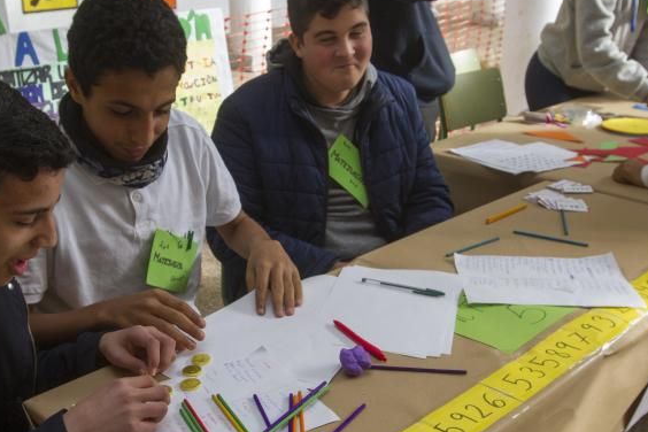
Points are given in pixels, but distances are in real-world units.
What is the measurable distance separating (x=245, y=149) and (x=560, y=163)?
3.03 feet

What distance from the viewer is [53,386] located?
1292 millimetres

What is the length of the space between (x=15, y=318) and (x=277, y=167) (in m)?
0.79

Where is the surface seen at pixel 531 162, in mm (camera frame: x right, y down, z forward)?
(572, -146, 2247)

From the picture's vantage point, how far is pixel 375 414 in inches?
41.7

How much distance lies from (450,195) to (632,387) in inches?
42.3

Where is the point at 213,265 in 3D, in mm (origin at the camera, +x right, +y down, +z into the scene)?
(-507, 228, 3561)

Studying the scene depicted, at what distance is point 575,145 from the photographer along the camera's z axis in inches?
96.3

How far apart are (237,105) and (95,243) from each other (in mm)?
581

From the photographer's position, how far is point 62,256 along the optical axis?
1387 millimetres

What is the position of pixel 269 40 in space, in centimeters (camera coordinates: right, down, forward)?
(-45, -142, 645)

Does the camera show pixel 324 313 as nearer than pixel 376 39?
Yes

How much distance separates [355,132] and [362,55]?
0.18 m

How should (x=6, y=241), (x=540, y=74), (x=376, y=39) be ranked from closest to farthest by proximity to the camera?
1. (x=6, y=241)
2. (x=376, y=39)
3. (x=540, y=74)

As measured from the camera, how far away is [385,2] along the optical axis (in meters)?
2.46

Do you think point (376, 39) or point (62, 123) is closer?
point (62, 123)

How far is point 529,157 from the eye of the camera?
7.52ft

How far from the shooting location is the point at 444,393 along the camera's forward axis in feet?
3.64

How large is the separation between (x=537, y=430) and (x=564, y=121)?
5.92 ft

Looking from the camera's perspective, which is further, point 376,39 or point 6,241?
point 376,39

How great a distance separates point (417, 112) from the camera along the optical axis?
1.99 metres

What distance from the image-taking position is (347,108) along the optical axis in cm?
187

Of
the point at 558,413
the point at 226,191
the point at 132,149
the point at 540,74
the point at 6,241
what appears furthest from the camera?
the point at 540,74
